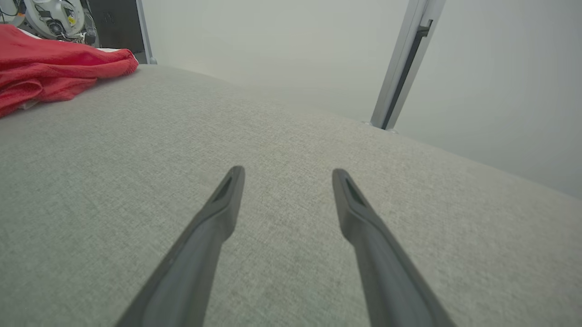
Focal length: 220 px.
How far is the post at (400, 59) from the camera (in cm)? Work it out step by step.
Real span ≈ 6.9 cm
Opposite edges: (391, 56), (419, 66)
Span in pixels = √((419 - 391)² + (66 - 56)²) = 30 px
Depth = focal length × real span / span in pixels = 220 × 6.9 / 30 = 50.6 cm
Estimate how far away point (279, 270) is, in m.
0.12
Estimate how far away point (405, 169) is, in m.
0.22
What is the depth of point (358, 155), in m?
0.23
